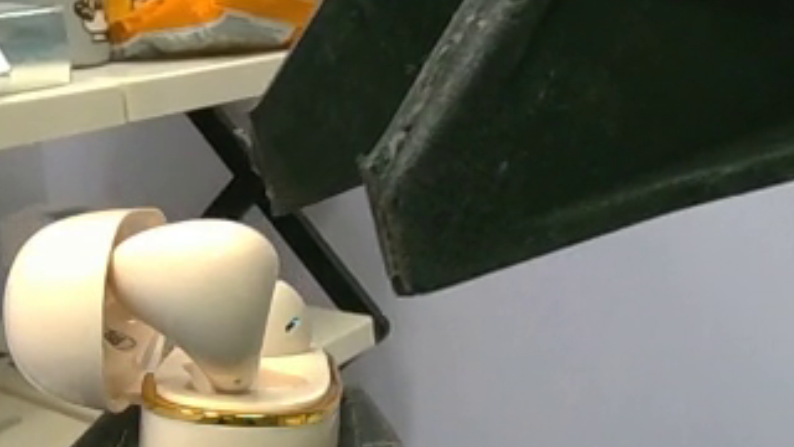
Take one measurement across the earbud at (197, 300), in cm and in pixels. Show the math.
True size ~ 1.7 cm
Opposite edges: (111, 281), (269, 316)
Size in the image = sqrt((269 - 111)**2 + (316 - 281)**2) = 162 px
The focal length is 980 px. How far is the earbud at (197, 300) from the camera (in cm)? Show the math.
Depth = focal length * true size / size in the image = 980 * 1.7 / 162 = 10.3 cm
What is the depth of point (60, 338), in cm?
10.1
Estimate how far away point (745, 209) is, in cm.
66.1
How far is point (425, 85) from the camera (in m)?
0.10
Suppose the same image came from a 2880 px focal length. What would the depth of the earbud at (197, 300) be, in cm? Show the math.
Depth = focal length * true size / size in the image = 2880 * 1.7 / 162 = 30.2 cm
